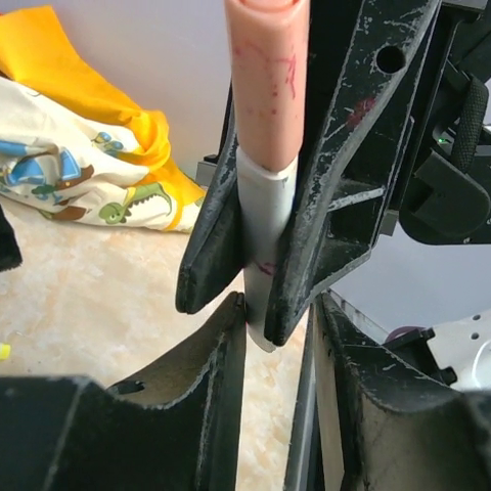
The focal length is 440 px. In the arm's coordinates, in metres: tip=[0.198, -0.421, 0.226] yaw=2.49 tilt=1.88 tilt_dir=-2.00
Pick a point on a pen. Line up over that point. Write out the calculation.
Pen: pixel (267, 23)
Spot straight below the gripper: (279, 302)
Gap right in the image ≈ -0.051 m
Gap up in the image ≈ -0.052 m, after correcting for the viewing angle (in raw pixels, the point is above the landing spot)
Image right, in the arm's axes = (cos(yaw), sin(yaw)) = (cos(2.49), sin(2.49)) = (-0.795, 0.606)
Image up, in the arm's axes = (-sin(yaw), cos(yaw)) = (-0.606, -0.795)
Move = gap right · image right + gap up · image up = -0.051 · (-0.795, 0.606) + (-0.052) · (-0.606, -0.795) = (0.072, 0.010) m
Goal = tip + move = (0.198, -0.421) + (0.072, 0.010) = (0.270, -0.411) m
Length of the move = √(0.072² + 0.010²) = 0.073 m
Lined up before the move (within 0.02 m)? 0.073 ≥ 0.02, so no
